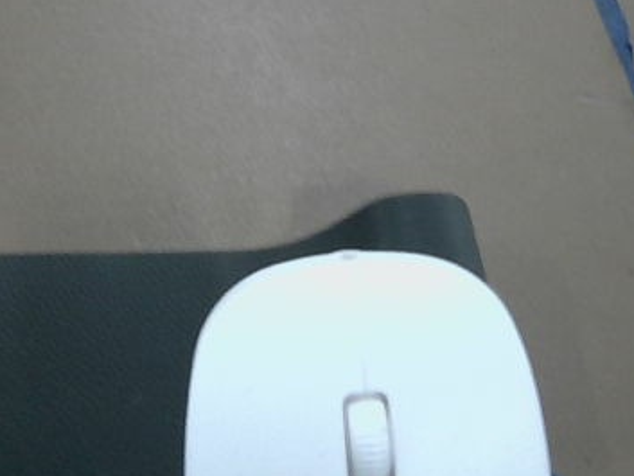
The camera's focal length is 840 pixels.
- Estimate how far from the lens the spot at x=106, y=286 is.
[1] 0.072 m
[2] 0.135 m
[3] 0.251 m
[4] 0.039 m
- 3
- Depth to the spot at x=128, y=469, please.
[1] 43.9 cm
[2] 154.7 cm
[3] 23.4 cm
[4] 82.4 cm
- 3
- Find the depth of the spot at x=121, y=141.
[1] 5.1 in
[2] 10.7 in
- 2
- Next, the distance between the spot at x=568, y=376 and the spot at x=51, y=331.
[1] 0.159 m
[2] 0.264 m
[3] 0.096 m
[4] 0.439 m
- 1
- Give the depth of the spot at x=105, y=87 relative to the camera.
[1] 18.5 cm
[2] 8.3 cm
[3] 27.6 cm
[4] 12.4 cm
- 3
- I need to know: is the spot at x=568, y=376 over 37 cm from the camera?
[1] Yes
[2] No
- 2
